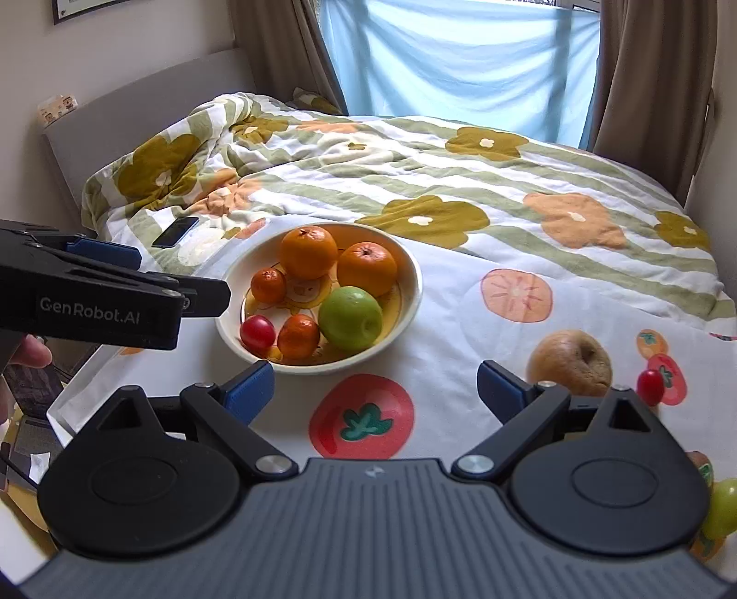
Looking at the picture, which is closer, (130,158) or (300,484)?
(300,484)

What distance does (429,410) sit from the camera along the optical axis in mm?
255

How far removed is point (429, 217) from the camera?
763 mm

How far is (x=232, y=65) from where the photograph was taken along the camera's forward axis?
1309mm

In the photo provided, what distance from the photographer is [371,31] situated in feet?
4.27

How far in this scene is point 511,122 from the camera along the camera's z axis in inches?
52.99

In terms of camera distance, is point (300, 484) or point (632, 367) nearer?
point (300, 484)

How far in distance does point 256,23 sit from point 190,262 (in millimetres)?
1421

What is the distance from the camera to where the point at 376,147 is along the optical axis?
106.4 cm

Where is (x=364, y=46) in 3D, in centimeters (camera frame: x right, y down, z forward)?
(-3.9, -114.3, 136.1)

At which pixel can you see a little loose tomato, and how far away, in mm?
(650,387), 223 mm

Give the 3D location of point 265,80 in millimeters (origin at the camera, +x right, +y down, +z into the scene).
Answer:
(-570, -1080, 1522)

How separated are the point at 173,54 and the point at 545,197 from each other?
5.129ft

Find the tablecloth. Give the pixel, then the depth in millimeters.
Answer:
(442, 323), 319 millimeters

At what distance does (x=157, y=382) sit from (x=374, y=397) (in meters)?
0.21

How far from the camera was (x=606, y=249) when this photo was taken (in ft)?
2.20

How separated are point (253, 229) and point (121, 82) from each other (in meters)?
1.16

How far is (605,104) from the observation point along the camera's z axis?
3.337 feet

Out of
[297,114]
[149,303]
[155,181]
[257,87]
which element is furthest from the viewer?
[257,87]

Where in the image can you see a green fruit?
(721, 509)

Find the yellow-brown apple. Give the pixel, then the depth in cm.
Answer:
(571, 363), 20.8 cm
